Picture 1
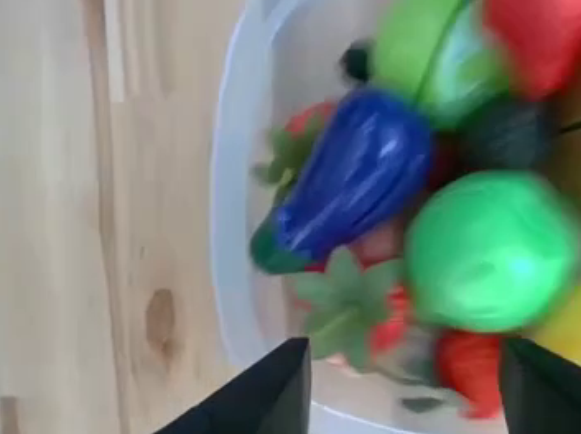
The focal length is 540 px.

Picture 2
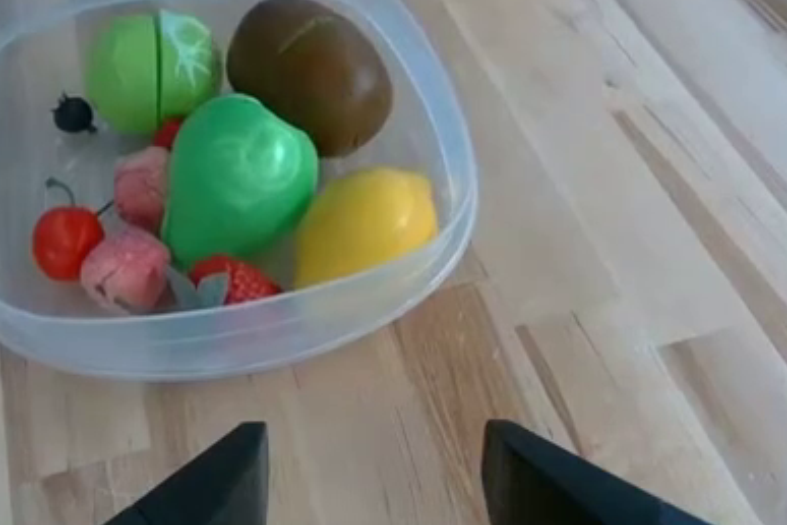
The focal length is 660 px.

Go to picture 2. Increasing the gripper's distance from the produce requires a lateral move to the right.
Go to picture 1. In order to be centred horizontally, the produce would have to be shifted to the left.
